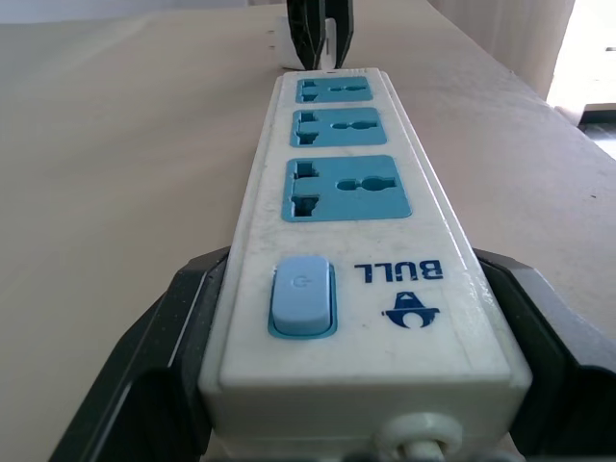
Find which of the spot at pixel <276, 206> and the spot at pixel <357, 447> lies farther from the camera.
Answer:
spot at pixel <276, 206>
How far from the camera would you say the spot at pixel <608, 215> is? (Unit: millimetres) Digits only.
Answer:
144
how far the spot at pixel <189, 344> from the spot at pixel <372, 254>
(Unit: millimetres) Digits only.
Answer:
41
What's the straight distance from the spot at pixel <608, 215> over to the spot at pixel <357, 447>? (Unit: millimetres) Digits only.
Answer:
138
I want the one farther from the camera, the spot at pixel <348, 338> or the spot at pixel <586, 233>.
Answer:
spot at pixel <586, 233>
